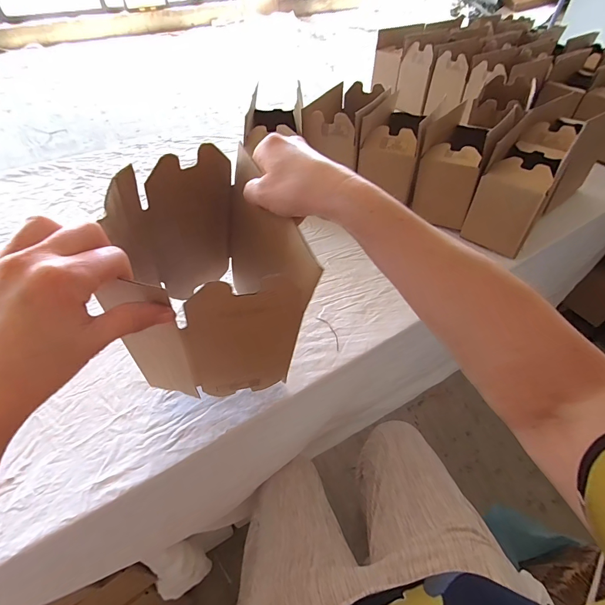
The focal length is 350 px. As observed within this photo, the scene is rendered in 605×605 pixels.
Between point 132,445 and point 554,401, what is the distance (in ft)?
1.38

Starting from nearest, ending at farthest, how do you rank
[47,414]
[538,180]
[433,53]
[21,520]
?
[21,520], [47,414], [538,180], [433,53]

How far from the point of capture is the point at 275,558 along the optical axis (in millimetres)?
509

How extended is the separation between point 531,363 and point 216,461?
22.56 inches

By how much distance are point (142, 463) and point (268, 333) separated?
22.4 cm

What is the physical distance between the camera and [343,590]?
45.3 centimetres

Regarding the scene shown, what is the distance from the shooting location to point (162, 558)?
1.878ft

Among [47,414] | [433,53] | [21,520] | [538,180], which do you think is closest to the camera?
[21,520]

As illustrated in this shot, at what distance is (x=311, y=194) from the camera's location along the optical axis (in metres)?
0.27

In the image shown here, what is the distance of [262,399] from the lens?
0.45 m

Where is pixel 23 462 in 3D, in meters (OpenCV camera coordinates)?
(-0.311, 0.179, 0.389)

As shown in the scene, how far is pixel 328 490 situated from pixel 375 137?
95.4 cm

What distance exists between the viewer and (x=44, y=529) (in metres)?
0.34

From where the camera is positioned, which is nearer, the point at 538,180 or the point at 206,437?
the point at 206,437

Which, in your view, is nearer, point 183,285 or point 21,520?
point 21,520

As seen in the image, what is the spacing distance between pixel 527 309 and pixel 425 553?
0.41 m

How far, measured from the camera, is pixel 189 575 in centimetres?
61.9

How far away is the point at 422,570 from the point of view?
465mm

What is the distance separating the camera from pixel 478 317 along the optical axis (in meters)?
0.26

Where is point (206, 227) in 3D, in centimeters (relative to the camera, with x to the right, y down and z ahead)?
(-12.0, -9.4, 43.5)

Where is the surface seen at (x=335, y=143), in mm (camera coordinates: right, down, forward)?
(64, -308, 674)

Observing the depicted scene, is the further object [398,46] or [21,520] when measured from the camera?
[398,46]

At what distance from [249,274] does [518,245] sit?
495 mm
